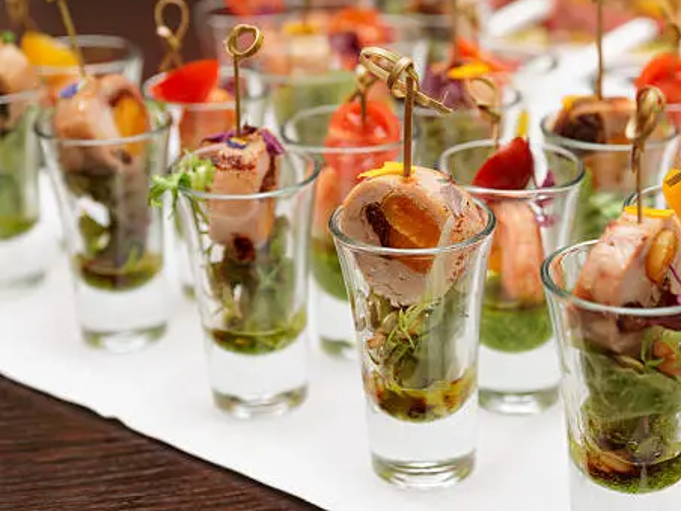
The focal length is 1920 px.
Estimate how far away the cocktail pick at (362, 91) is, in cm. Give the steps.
Endpoints: (373, 74), (361, 125)
Actual size ≈ 1.9 cm
Size in pixels = sqrt((373 - 361)^2 + (125 - 74)^2) = 52 px
Depth = focal length * actual size / size in pixels = 1920 * 1.9 / 52 = 70.2 cm
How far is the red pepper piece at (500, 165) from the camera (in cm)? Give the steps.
Endpoints: (475, 174), (533, 174)
Actual size ≈ 2.0 cm
Size in pixels = 533 - 475 = 58 px
Depth = focal length * actual size / size in pixels = 1920 * 2.0 / 58 = 66.2 cm
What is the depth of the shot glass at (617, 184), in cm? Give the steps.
Endpoints: (543, 135), (676, 135)
Actual size ≈ 4.8 cm
Size in pixels = 676 - 543 = 133 px
Depth = focal length * actual size / size in pixels = 1920 * 4.8 / 133 = 69.3 cm
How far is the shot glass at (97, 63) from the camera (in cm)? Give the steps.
Endpoints: (39, 68), (143, 67)
Actual size ≈ 4.4 cm
Size in pixels = sqrt((143 - 39)^2 + (68 - 67)^2) = 104 px
Depth = focal length * actual size / size in pixels = 1920 * 4.4 / 104 = 81.2 cm
